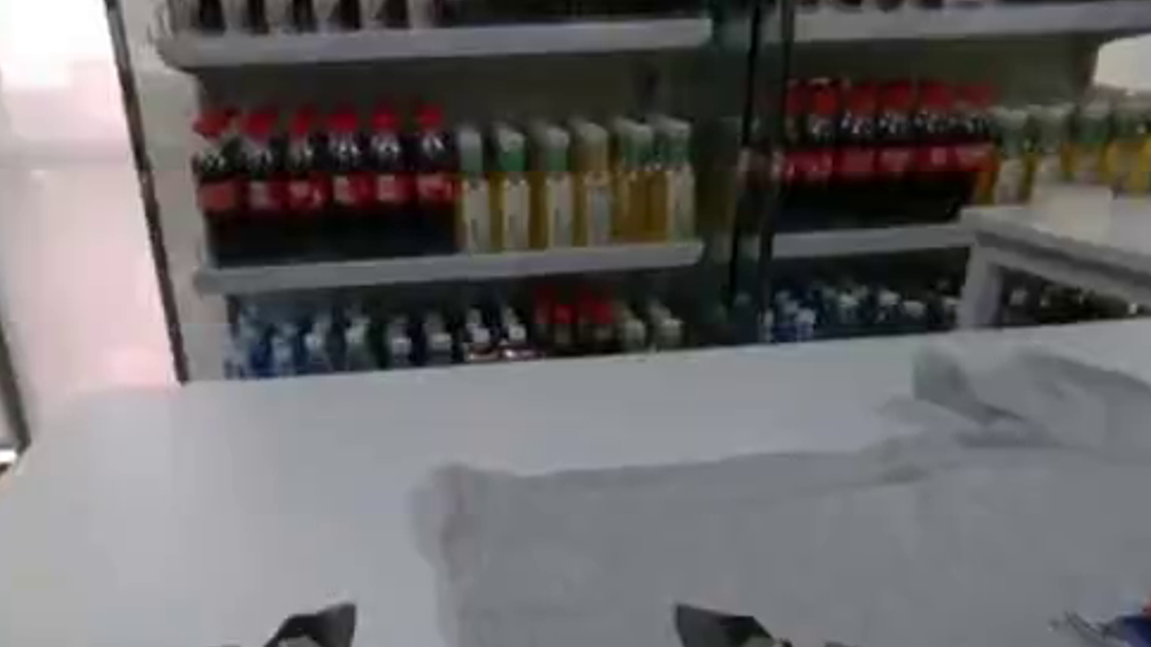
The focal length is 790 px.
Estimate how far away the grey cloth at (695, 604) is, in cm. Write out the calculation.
Actual span: about 31.4 cm
Edges: (443, 604), (1135, 604)
Span in pixels = 1135 - 443 = 692 px
Depth = focal length * actual span / span in pixels = 790 * 31.4 / 692 = 35.8 cm
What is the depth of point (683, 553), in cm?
40.1
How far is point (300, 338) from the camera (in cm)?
146.5
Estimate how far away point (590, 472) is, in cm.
48.5
